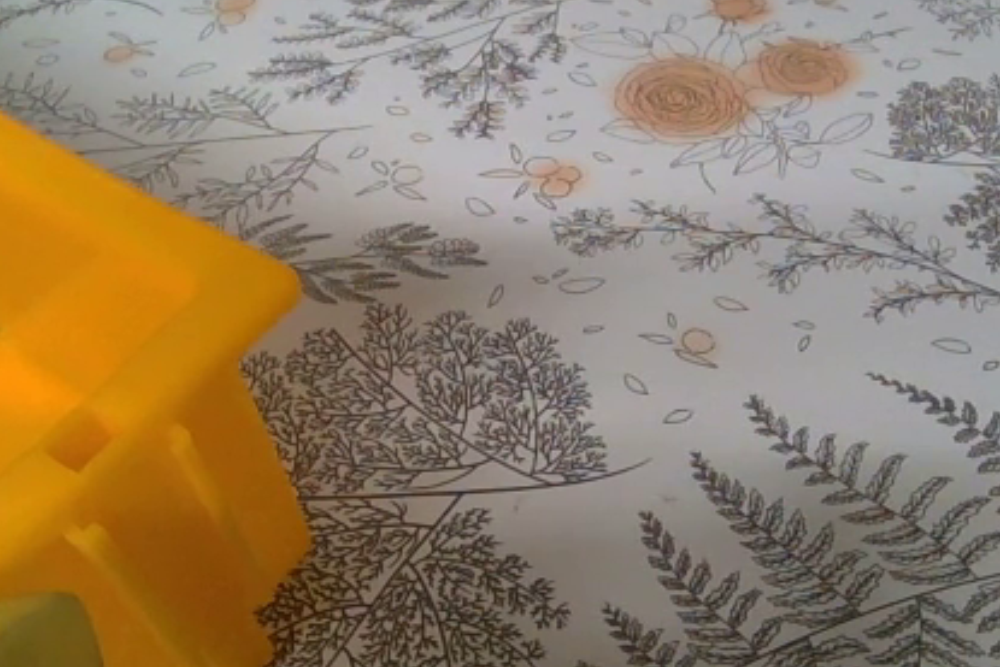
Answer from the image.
- would 150 mm of forward travel leave the gripper short of the orange-yellow bin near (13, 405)
Reply YES or NO.
- NO.
- With respect to the gripper, is the orange-yellow bin located on the left or on the right?
- Left.
